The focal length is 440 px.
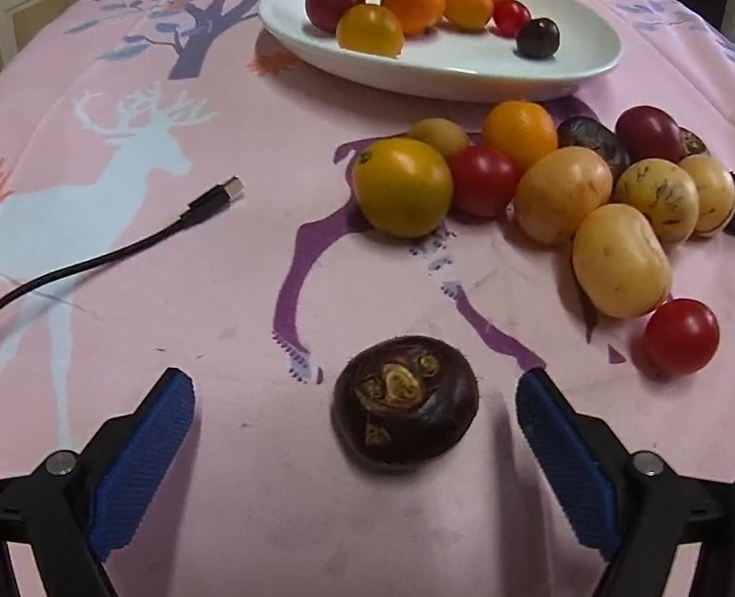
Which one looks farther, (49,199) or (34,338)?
(49,199)

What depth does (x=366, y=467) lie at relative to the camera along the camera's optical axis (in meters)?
0.122

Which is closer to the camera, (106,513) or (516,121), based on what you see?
(106,513)

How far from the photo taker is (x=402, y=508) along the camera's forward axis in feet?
0.379

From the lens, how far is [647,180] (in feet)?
0.493

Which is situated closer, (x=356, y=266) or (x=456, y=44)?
(x=356, y=266)

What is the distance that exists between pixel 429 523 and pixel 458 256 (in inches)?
3.88

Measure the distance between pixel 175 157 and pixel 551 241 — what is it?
0.181 metres

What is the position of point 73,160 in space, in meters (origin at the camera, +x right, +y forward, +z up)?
(-0.162, 0.191, 0.072)

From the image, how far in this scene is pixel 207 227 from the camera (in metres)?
0.172

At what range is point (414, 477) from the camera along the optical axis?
121 millimetres

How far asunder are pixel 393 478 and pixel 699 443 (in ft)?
0.375

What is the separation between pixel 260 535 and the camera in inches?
4.30

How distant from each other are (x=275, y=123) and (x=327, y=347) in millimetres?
132

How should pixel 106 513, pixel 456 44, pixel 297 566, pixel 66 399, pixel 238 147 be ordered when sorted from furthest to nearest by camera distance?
pixel 456 44
pixel 238 147
pixel 66 399
pixel 297 566
pixel 106 513

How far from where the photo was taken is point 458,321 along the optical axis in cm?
15.0

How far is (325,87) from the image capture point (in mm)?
231

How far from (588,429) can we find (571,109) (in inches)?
8.33

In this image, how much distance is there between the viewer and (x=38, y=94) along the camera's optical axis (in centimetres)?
23.3

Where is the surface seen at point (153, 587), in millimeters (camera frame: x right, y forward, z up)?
(-61, 96, -88)

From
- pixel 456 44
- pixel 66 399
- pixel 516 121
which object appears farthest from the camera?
pixel 456 44

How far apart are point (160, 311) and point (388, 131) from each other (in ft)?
0.458

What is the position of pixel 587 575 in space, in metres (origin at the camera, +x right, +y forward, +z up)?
(0.067, 0.100, -0.086)
